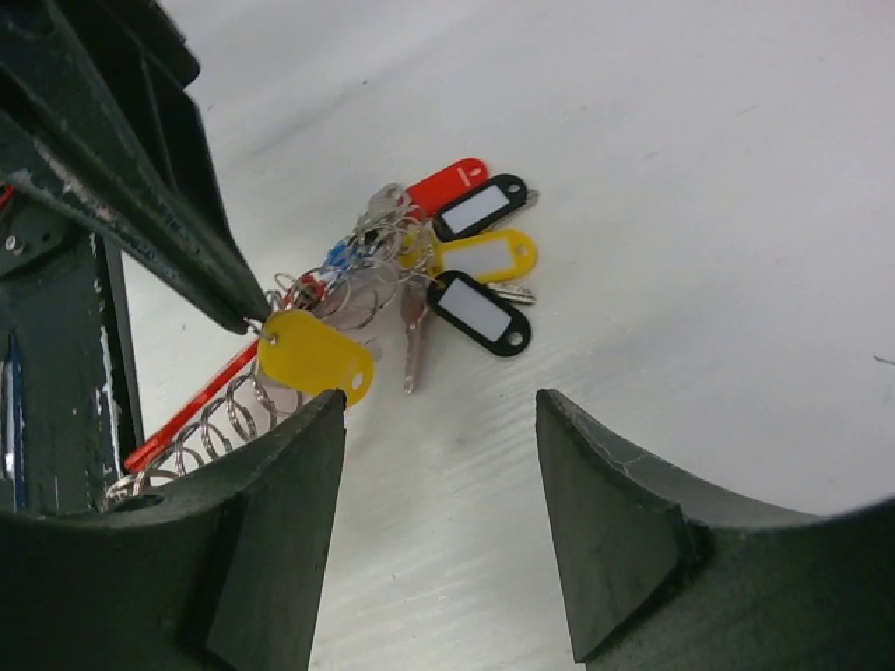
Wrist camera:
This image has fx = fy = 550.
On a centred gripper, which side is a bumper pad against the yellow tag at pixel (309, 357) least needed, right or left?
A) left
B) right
B)
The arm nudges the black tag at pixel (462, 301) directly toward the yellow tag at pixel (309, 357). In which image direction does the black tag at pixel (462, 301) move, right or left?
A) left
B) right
A)
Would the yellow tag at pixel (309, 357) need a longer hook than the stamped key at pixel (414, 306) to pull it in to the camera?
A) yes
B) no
B)
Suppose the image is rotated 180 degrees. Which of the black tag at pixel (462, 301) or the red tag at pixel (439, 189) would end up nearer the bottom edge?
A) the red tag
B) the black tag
A)
